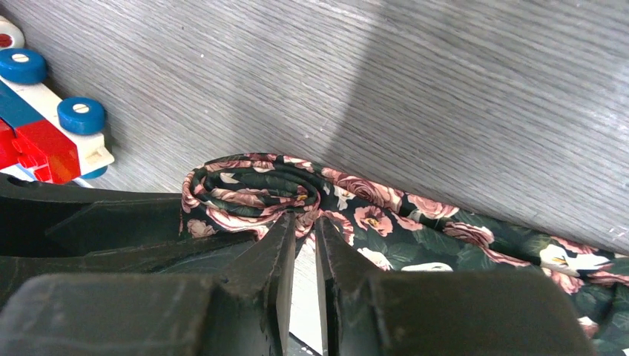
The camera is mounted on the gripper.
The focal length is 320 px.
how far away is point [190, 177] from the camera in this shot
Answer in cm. 13.9 centimetres
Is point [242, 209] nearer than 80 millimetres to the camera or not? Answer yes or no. No
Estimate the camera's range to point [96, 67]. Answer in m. 0.210 metres
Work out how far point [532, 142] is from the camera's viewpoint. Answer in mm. 107 millimetres
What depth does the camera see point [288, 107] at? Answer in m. 0.149 metres
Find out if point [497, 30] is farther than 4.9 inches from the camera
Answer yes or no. No
